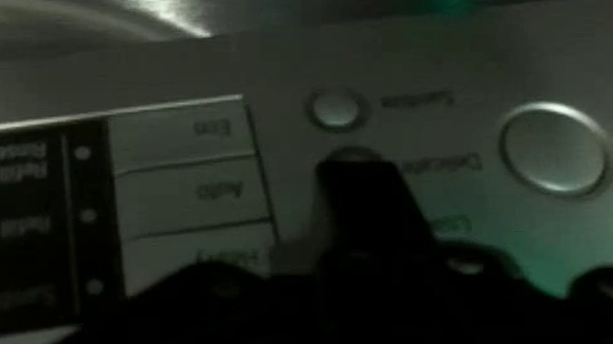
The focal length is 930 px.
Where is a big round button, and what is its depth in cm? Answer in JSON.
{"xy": [553, 150], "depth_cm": 18.8}
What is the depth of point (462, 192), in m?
0.182
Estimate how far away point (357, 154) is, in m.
0.188
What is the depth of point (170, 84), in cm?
20.0
